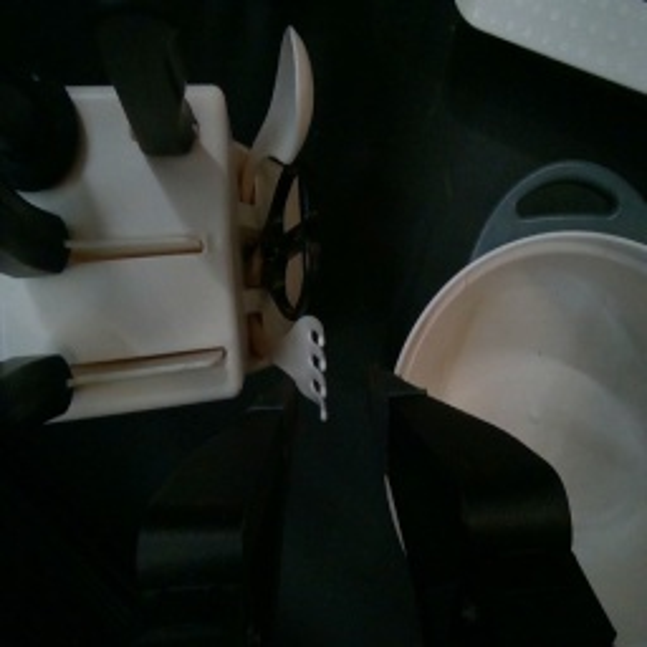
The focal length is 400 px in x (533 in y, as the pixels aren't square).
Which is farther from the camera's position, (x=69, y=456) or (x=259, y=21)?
(x=69, y=456)

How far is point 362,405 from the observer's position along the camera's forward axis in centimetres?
21.3

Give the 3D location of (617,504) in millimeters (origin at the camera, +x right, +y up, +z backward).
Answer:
(128, -58, -171)

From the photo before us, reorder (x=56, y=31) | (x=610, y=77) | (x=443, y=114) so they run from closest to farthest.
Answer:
(x=610, y=77) < (x=443, y=114) < (x=56, y=31)

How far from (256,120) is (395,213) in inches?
3.57

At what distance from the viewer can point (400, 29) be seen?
19.0 centimetres

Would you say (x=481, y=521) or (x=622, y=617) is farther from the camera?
(x=622, y=617)

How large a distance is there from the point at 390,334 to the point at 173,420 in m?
0.15

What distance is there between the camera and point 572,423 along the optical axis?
176mm

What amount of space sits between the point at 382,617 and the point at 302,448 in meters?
0.08

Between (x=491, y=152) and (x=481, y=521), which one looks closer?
(x=481, y=521)

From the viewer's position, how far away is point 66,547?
0.930ft

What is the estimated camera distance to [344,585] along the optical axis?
0.23m

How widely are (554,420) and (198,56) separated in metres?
0.24

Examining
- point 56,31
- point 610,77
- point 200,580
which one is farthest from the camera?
point 56,31

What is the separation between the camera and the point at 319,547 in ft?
0.76

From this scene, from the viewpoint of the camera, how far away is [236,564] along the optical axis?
69 mm

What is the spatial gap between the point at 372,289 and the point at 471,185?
60mm

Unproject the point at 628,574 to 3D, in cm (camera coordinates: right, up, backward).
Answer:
(13.1, -8.1, -17.0)

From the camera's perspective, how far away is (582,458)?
0.17 m

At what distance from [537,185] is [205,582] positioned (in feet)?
0.56

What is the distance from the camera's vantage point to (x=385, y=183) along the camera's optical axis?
0.20 metres

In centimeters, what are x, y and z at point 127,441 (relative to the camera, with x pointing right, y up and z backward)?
(-14.0, -6.1, -28.0)
